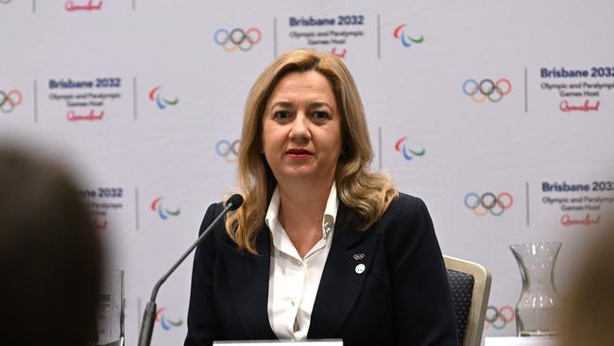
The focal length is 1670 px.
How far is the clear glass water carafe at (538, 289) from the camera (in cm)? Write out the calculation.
Edge pixels: (535, 242), (539, 335)
True size: about 28.9 cm
Size in the image = sqrt((539 - 535)^2 + (335 - 242)^2) = 93 px
Depth = focal length * true size / size in the image = 1670 * 28.9 / 93 = 519.0 cm
